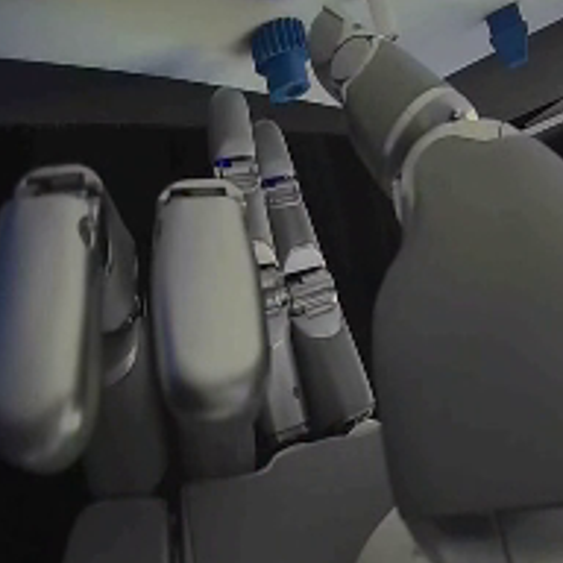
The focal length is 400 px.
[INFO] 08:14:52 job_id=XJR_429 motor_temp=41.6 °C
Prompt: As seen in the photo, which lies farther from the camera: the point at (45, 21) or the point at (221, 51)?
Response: point at (221, 51)

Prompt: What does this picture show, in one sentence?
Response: It shows a close view of a grey robotic hand reaching toward a pale surface that holds small blue parts.

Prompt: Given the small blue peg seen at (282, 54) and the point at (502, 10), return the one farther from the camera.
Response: point at (502, 10)

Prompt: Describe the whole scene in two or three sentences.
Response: A grey robotic hand with jointed fingers fills most of the view, with two fingers curled and two stretched out. Beyond the fingertips is a pale surface with two blue objects on it, one of them ridged around its wider end. The area behind the hand is dark.

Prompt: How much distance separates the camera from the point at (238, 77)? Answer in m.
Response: 0.160

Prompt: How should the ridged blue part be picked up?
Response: Pinch it gently by its ridged sides.

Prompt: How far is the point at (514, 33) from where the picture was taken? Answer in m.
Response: 0.152

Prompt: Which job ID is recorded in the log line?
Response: XJR_429

